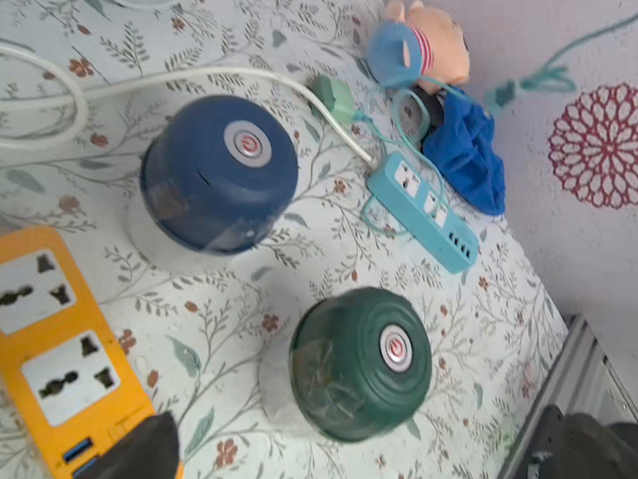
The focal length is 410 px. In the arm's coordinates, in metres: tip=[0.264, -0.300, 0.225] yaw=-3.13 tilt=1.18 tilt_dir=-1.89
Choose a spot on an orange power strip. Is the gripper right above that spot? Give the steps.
Orange power strip: pixel (50, 341)
Going straight down, the gripper lands at: (141, 474)
Gap right in the picture ≈ -0.066 m
Gap up in the picture ≈ 0.053 m
Picture right, in the arm's axes = (cos(yaw), sin(yaw)) = (cos(-3.13), sin(-3.13)) = (-1.000, -0.012)
Picture up, in the arm's axes = (-sin(yaw), cos(yaw)) = (0.012, -1.000)
Move = gap right * picture right + gap up * picture up = -0.066 * (-1.000, -0.012) + 0.053 * (0.012, -1.000) = (0.067, -0.052) m
New position = tip + move = (0.264, -0.300) + (0.067, -0.052) = (0.331, -0.352) m
Distance to move = sqrt(0.067^2 + (-0.052)^2) = 0.085 m
Lined up (within 0.02 m)? 0.085 >= 0.02, so no
